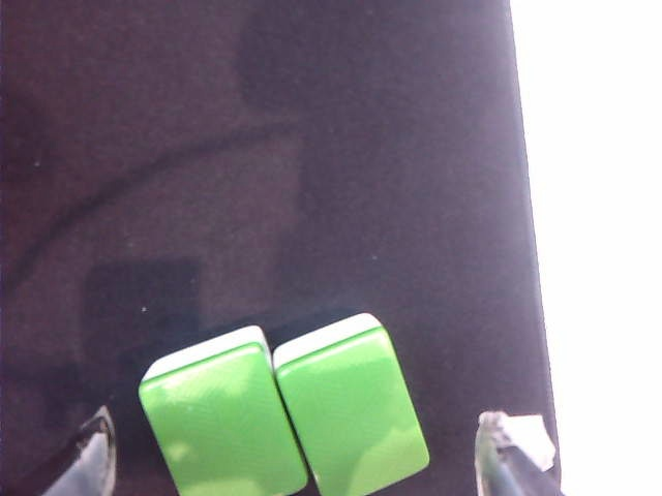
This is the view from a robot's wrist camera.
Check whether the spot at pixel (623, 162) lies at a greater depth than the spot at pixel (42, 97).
yes
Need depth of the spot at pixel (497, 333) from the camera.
159 millimeters
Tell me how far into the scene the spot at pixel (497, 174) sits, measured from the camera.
152 millimeters
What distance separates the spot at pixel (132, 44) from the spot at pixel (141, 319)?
77 millimeters
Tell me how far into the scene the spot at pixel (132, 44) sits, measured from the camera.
129 millimeters
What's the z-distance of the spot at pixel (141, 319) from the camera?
138 millimeters
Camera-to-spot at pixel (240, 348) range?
126 millimeters
